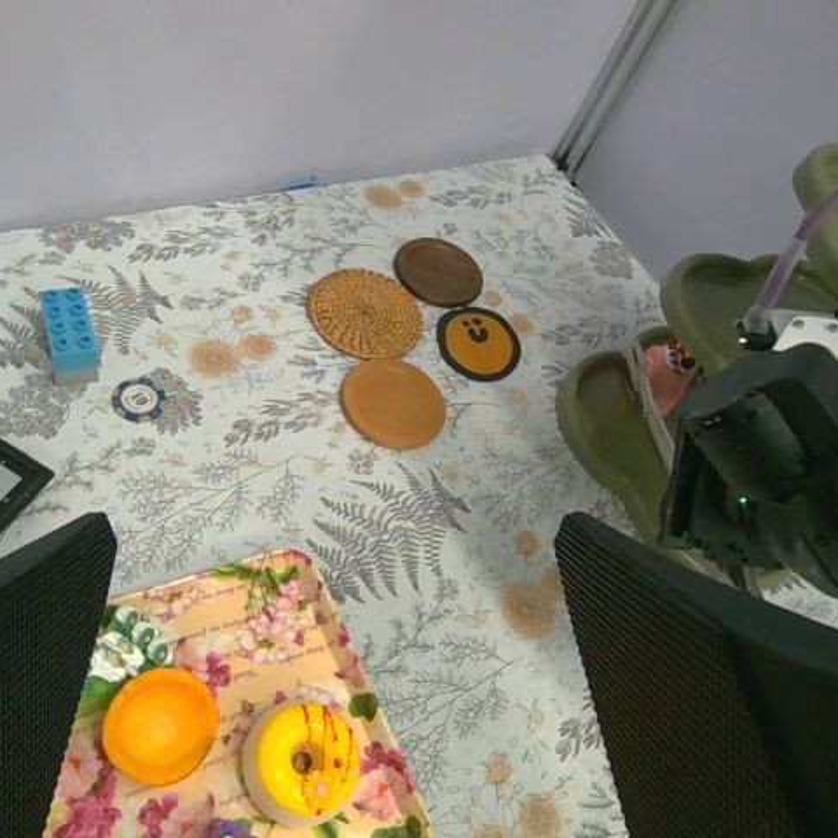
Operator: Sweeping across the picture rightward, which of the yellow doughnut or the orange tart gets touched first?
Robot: the orange tart
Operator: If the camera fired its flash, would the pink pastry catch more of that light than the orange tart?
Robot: no
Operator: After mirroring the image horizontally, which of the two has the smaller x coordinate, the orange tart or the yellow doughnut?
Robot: the yellow doughnut
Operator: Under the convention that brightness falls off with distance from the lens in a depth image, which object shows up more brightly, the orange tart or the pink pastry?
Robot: the orange tart
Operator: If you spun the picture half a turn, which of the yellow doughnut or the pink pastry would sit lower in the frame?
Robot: the pink pastry
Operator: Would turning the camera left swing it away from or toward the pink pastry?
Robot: away from
